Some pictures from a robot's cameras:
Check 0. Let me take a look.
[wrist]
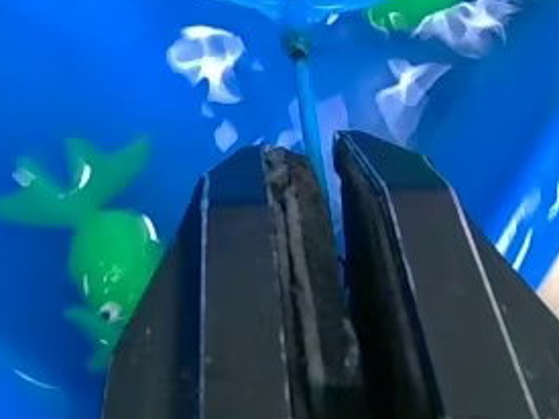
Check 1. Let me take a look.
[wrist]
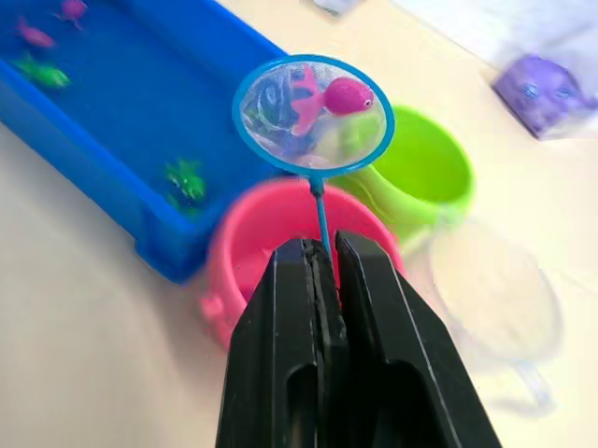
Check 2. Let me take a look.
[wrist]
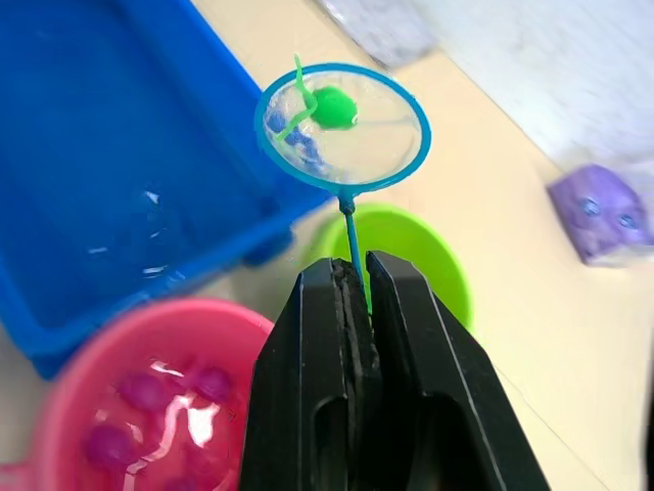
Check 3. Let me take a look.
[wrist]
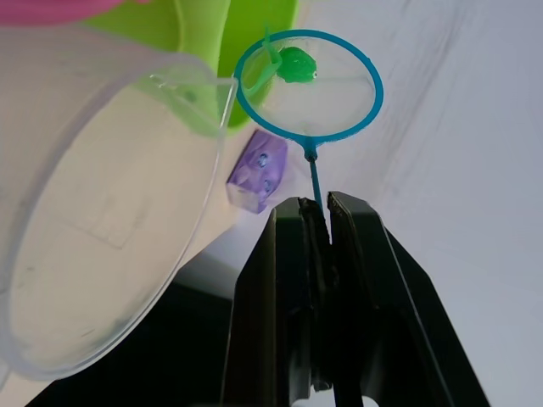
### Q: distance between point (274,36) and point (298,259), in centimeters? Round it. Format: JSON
{"value_cm": 16}

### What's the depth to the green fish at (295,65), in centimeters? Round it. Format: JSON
{"value_cm": 17}

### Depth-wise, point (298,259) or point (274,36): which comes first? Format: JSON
{"value": "point (298,259)"}

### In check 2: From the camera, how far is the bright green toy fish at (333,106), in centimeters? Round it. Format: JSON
{"value_cm": 17}

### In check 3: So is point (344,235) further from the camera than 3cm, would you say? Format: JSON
{"value": true}

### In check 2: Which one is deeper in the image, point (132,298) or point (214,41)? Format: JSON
{"value": "point (214,41)"}

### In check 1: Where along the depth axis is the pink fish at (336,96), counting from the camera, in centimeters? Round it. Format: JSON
{"value_cm": 19}

